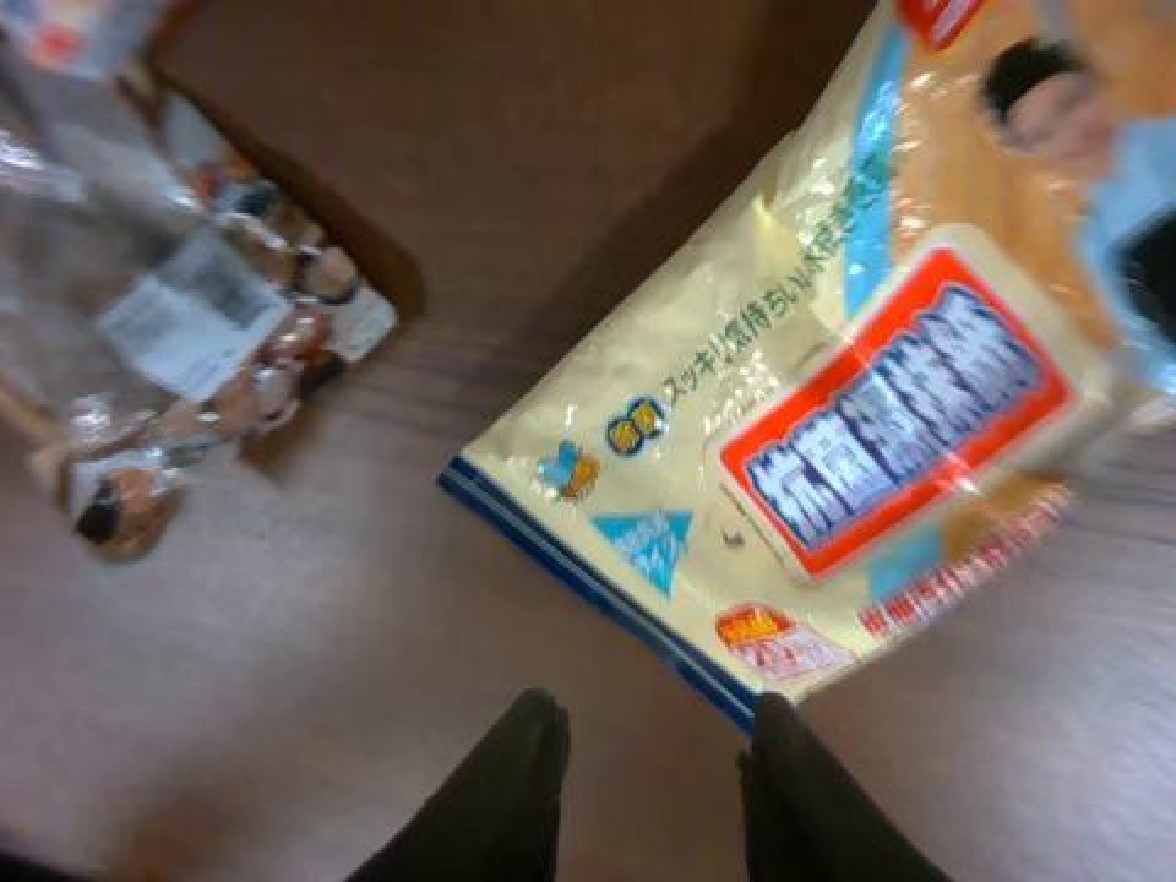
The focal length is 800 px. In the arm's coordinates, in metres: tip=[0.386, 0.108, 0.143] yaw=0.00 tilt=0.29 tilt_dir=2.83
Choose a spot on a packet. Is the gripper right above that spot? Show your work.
Packet: pixel (1066, 231)
Going straight down, the gripper lands at: (777, 426)
Offset right in the picture ≈ 0.054 m
Offset up in the picture ≈ 0.052 m
Picture right, in the arm's axes = (cos(yaw), sin(yaw)) = (cos(0.00), sin(0.00)) = (1.000, 0.000)
Picture up, in the arm's axes = (-sin(yaw), cos(yaw)) = (0.000, 1.000)
Move = offset right * picture right + offset up * picture up = 0.054 * (1.000, 0.000) + 0.052 * (0.000, 1.000) = (0.054, 0.052) m
Goal = tip + move = (0.386, 0.108) + (0.054, 0.052) = (0.440, 0.160) m
Distance to move = sqrt(0.054^2 + 0.052^2) = 0.075 m
Lined up (within 0.02 m)? 0.075 >= 0.02, so no
